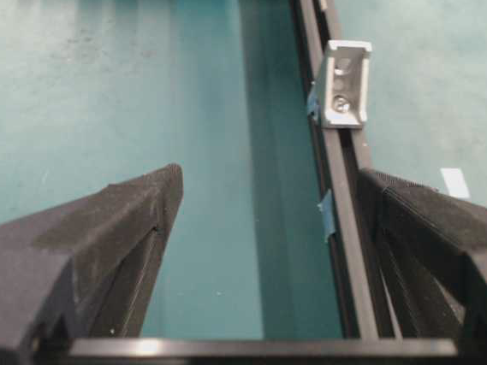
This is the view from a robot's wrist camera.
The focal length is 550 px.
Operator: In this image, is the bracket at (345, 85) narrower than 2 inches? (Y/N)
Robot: Y
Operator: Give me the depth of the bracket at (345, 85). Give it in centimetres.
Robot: roughly 25.2 centimetres
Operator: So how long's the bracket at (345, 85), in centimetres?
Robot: roughly 3.8 centimetres
